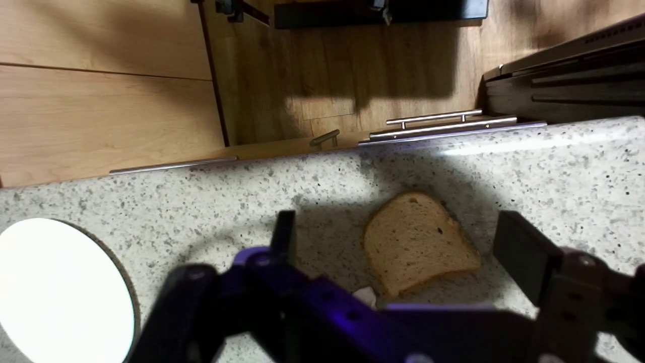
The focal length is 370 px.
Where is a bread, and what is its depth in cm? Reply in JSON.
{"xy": [417, 247], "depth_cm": 34.9}
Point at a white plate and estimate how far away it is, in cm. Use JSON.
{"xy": [66, 301], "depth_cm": 47.6}
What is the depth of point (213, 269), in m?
0.111
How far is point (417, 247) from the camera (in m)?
0.349
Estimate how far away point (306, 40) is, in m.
1.226
